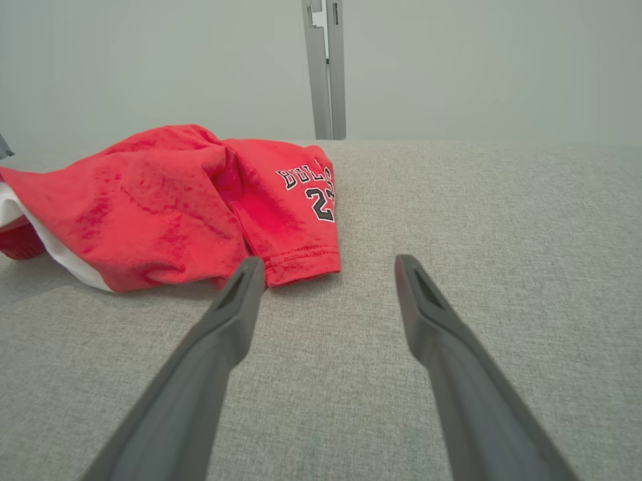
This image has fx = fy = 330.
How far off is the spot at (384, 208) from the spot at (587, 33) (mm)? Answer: 597 millimeters
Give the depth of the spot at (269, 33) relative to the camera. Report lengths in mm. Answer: 648 millimeters
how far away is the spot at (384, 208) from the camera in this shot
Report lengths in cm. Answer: 28.4 centimeters
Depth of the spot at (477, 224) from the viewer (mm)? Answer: 259 millimeters
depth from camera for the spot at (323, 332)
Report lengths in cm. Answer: 19.5 centimeters
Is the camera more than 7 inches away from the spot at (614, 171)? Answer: Yes
